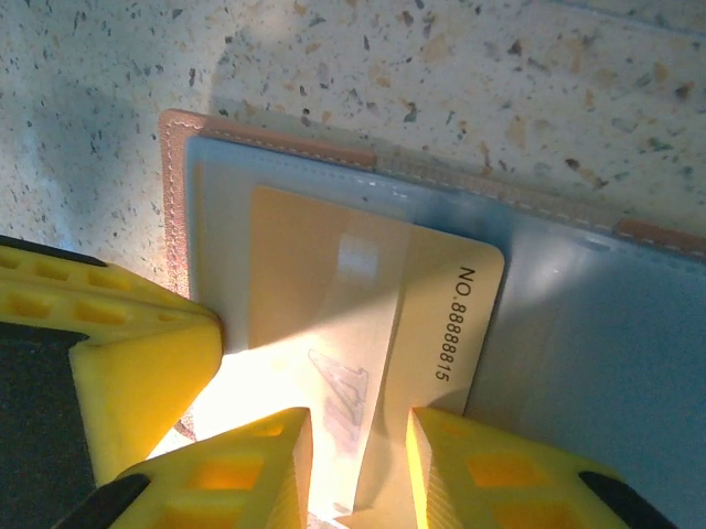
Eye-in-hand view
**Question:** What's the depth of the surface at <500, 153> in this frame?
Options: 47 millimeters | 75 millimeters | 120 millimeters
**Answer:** 75 millimeters

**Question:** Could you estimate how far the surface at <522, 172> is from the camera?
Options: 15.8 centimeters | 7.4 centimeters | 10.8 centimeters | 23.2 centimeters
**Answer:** 7.4 centimeters

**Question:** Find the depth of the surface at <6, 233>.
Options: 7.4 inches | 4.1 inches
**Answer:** 7.4 inches

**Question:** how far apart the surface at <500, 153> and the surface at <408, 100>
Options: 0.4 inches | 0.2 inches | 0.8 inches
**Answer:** 0.8 inches

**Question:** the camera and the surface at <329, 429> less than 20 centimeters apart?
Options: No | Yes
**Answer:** Yes

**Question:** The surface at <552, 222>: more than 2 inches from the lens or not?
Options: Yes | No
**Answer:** Yes

